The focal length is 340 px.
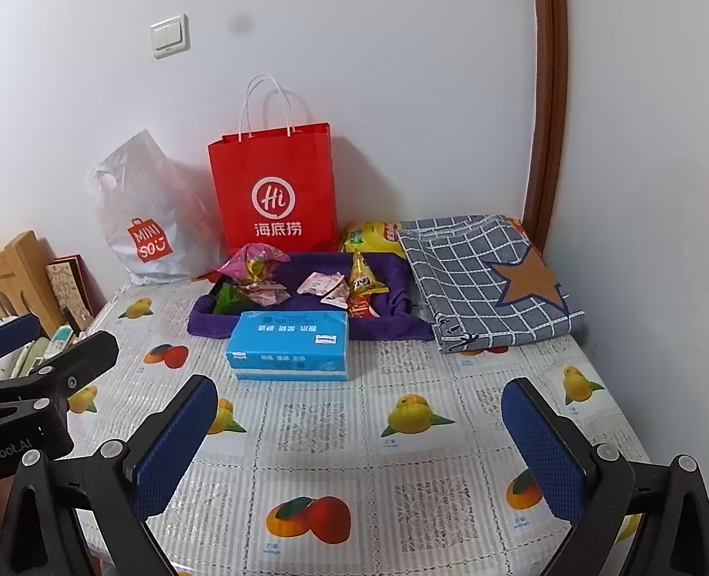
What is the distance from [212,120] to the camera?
1.968ft

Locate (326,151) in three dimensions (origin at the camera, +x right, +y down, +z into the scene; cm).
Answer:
(-4.8, -23.4, 54.1)

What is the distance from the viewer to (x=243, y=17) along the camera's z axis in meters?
0.48

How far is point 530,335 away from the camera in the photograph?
0.45m

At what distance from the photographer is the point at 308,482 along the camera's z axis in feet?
1.01

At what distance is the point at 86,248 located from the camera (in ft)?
2.48

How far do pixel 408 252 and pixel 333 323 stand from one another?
22.4 cm

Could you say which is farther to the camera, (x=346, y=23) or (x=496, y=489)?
(x=346, y=23)

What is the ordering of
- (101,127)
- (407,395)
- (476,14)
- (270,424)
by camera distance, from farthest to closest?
1. (101,127)
2. (476,14)
3. (407,395)
4. (270,424)

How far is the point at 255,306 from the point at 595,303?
0.64m

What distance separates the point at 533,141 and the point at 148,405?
892 millimetres

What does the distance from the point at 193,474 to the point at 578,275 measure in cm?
75.0

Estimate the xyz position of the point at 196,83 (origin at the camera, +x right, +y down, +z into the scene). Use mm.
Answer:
(-333, -424, 549)

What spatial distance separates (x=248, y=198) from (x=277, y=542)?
1.828ft

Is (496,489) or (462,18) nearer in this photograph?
(496,489)

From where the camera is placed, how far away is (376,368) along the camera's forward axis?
0.45 metres

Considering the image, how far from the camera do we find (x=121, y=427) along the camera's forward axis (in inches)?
13.59

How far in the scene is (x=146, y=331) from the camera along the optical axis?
51.5 centimetres

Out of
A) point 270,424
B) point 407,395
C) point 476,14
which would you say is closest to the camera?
point 270,424

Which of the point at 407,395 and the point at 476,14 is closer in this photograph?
the point at 407,395

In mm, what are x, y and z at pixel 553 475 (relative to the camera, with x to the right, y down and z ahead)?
(53, 50, 67)

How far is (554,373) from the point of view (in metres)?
0.40

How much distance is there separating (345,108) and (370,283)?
35.7 centimetres
